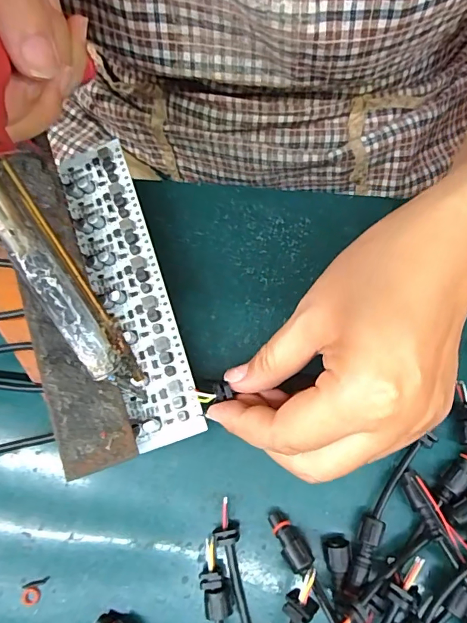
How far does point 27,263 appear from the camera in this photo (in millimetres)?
160

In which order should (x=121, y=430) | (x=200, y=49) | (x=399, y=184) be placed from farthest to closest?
(x=399, y=184)
(x=200, y=49)
(x=121, y=430)

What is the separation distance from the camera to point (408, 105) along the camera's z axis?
30.4 centimetres

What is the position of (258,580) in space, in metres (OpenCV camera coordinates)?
(0.013, 0.136, 0.212)

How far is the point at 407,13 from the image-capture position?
209 millimetres

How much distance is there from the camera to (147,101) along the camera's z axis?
0.321 m

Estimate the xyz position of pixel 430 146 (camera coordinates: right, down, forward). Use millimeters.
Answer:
(153, -127, 327)

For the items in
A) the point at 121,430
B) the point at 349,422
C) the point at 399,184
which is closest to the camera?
the point at 349,422

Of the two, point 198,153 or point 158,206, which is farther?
point 198,153

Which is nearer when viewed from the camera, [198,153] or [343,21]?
[343,21]

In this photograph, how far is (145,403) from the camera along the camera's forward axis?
8.68 inches

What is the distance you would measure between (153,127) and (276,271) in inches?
5.86

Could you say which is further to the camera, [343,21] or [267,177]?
[267,177]

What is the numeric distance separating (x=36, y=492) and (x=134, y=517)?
0.056 m

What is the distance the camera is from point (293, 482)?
0.224 meters

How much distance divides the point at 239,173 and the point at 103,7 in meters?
0.128

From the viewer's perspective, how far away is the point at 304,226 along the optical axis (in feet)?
0.866

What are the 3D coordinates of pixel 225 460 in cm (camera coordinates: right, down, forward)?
(-0.4, 8.1, 22.9)

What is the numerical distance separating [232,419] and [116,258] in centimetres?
11.3

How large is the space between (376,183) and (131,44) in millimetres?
191

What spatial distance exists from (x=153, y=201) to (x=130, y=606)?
22.4 centimetres

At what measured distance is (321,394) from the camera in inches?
6.21

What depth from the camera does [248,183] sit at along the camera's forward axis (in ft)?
1.100
